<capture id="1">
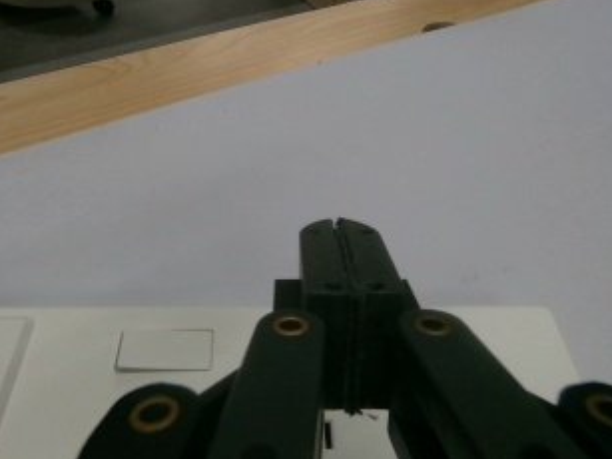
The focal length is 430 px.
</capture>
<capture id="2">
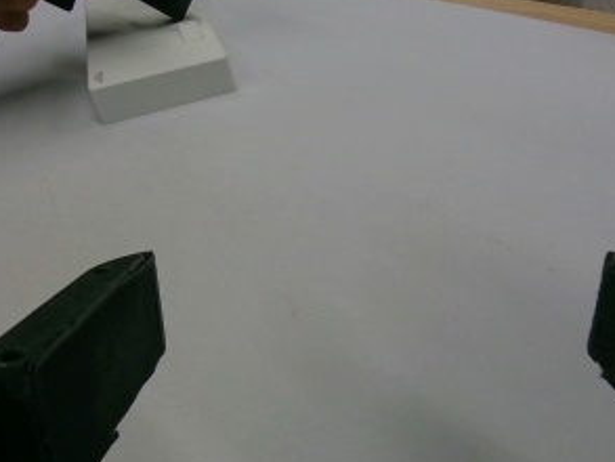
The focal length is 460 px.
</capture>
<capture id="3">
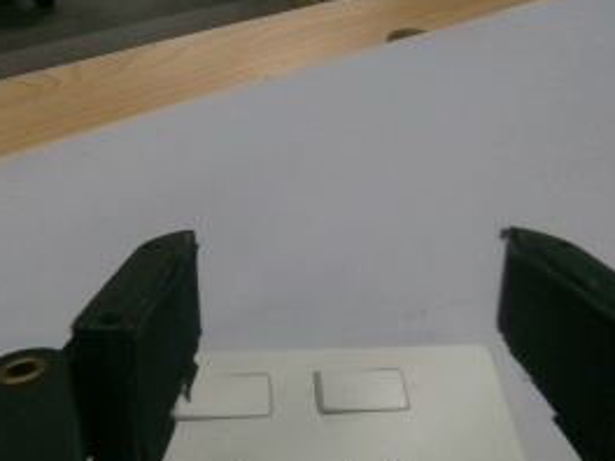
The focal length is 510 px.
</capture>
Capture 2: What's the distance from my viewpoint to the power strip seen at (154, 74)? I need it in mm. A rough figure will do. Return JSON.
{"estimate_mm": 283}
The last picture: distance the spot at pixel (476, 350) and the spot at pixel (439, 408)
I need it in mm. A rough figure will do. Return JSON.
{"estimate_mm": 28}
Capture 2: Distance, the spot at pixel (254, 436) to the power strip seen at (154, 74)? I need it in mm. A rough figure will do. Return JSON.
{"estimate_mm": 225}
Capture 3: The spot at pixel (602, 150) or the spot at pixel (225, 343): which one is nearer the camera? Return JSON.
{"estimate": "spot at pixel (225, 343)"}
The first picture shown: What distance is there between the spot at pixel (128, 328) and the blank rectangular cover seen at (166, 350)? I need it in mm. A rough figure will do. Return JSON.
{"estimate_mm": 16}
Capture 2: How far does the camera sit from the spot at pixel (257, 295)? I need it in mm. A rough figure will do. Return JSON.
{"estimate_mm": 182}
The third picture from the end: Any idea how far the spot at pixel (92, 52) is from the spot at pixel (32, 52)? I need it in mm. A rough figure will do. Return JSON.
{"estimate_mm": 175}
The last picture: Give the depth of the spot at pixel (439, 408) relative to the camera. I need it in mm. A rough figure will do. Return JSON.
{"estimate_mm": 163}
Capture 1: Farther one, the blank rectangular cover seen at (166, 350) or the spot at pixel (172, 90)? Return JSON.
{"estimate": "spot at pixel (172, 90)"}
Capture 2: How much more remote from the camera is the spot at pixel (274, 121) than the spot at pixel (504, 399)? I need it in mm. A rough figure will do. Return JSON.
{"estimate_mm": 135}
